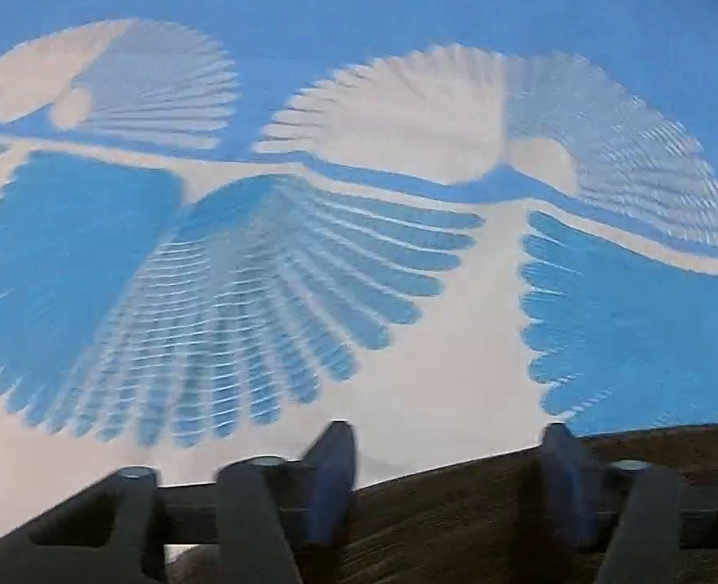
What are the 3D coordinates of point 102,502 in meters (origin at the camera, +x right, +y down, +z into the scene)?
(-0.044, 0.034, 0.090)

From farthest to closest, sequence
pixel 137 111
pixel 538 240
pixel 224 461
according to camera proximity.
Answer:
pixel 137 111
pixel 538 240
pixel 224 461

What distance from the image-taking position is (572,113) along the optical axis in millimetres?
335

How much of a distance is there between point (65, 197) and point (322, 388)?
18.8 centimetres

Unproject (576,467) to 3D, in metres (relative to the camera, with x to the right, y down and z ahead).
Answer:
(0.040, 0.033, 0.104)

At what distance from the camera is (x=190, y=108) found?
347 millimetres

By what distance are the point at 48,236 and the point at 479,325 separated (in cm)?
21.9

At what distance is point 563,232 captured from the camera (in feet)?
0.891

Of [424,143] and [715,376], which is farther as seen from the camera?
[424,143]

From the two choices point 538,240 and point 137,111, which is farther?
point 137,111

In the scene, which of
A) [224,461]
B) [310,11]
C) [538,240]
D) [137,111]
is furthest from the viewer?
[310,11]

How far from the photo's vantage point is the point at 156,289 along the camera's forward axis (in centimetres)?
25.8

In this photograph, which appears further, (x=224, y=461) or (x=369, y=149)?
(x=369, y=149)

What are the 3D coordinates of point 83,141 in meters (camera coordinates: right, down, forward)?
(-0.170, -0.089, 0.332)

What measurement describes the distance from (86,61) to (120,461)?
318mm

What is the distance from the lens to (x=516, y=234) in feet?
0.889

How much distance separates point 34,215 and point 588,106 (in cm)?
33.0

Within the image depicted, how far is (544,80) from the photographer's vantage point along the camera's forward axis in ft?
1.174

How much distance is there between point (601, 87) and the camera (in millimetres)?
355

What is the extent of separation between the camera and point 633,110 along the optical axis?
1.114ft

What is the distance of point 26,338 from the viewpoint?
246mm

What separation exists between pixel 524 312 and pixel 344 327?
0.244 ft

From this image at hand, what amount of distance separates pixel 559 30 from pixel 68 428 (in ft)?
1.346
